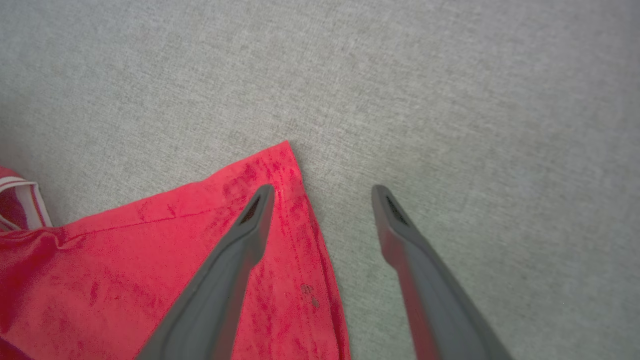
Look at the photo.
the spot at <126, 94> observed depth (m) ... 0.16
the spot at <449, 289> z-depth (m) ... 0.06
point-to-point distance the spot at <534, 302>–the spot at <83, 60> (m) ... 0.33
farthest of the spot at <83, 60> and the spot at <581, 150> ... spot at <83, 60>
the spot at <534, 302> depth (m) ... 0.13
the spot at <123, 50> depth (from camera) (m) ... 0.17
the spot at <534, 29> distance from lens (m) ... 0.14
